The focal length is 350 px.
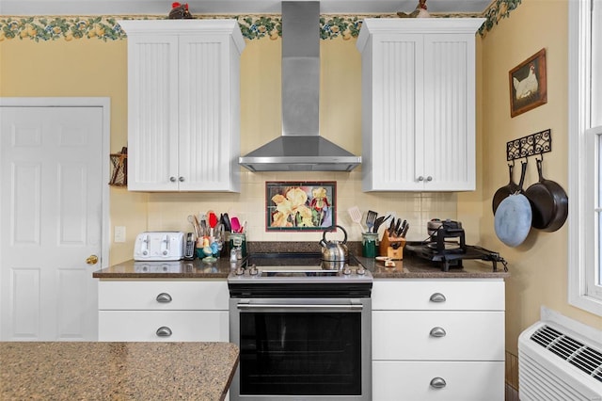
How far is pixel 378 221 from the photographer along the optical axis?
8.35 ft

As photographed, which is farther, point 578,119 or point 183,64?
point 183,64

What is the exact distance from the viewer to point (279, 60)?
2.70 m

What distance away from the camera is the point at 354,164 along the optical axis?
2.31 m

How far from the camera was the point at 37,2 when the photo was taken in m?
2.54

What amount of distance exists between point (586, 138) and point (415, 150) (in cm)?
89

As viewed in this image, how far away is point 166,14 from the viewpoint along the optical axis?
2703mm

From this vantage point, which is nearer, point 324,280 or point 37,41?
point 324,280

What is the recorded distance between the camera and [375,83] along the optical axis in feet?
7.66

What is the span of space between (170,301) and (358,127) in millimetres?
1771

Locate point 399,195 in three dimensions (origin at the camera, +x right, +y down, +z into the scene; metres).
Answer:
(0.74, -0.04, 2.68)

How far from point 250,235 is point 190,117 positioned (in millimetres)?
952

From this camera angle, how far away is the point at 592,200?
1.64 meters

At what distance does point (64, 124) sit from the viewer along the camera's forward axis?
264 centimetres

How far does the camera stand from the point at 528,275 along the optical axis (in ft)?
6.84

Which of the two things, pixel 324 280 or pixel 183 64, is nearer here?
pixel 324 280

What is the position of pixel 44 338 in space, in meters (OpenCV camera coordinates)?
(-1.91, 1.03, 2.64)

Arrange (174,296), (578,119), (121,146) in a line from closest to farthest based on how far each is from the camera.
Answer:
(578,119) → (174,296) → (121,146)

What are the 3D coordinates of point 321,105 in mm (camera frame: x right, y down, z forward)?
(154, -721, 2703)

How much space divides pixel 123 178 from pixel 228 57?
1159 mm

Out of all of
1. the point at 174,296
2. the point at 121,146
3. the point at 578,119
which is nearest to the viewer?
the point at 578,119

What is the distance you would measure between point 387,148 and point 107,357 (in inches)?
76.6

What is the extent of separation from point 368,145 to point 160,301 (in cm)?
165
